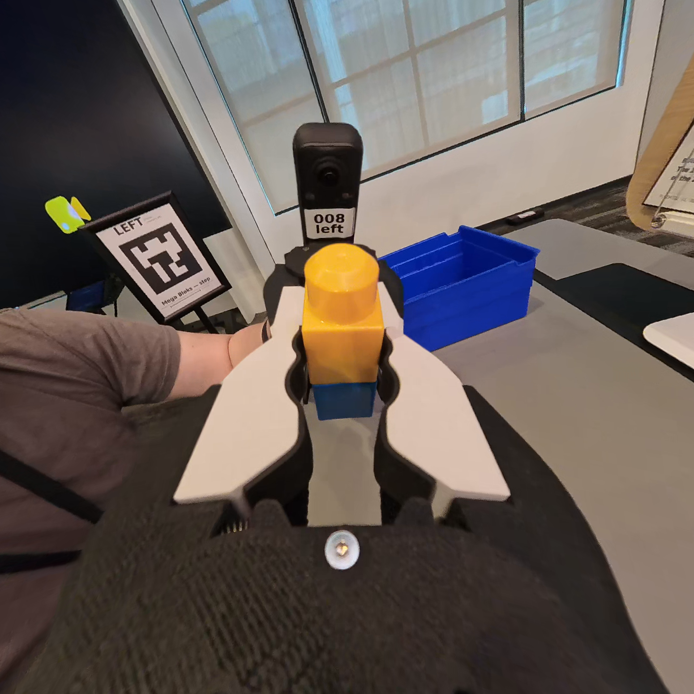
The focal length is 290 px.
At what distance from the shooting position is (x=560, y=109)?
2345mm

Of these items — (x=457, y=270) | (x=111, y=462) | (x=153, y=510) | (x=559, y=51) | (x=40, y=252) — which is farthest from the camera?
(x=559, y=51)

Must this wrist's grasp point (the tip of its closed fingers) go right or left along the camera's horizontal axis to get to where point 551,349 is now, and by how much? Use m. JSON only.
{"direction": "right", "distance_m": 0.263}

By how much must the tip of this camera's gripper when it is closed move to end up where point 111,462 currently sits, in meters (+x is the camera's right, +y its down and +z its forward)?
(-0.282, 0.146, 0.206)

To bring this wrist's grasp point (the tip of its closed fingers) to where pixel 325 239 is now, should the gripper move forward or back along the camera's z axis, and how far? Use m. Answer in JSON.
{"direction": "forward", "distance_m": 0.101}

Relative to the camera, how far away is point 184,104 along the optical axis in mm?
2087

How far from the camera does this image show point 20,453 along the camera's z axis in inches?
11.13

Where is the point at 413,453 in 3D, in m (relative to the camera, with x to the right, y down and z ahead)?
(0.016, 0.026, 0.071)

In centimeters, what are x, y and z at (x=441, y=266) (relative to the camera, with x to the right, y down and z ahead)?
(18.7, -16.0, 57.8)

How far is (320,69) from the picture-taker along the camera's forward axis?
222.7 cm

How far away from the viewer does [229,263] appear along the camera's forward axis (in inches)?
105.86

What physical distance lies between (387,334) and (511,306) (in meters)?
0.377

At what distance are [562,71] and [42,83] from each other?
10.721 ft

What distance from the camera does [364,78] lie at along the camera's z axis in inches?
89.14

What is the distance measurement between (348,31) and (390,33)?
30.8cm

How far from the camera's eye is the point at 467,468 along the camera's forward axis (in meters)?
0.068

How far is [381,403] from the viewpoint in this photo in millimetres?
392

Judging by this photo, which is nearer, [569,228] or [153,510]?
[153,510]

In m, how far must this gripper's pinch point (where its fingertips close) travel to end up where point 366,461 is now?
0.231

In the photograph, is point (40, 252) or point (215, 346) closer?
point (215, 346)

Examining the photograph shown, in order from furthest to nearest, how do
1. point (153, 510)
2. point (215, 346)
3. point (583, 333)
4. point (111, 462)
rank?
1. point (215, 346)
2. point (583, 333)
3. point (111, 462)
4. point (153, 510)

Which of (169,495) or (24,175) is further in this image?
(24,175)

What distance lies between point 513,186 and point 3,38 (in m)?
3.157

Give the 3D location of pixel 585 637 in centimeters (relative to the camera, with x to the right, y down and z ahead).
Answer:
(3.4, 4.1, 4.1)

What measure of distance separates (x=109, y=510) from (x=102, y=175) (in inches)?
66.66

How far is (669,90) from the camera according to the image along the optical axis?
2.158 metres

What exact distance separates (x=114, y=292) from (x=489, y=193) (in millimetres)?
2960
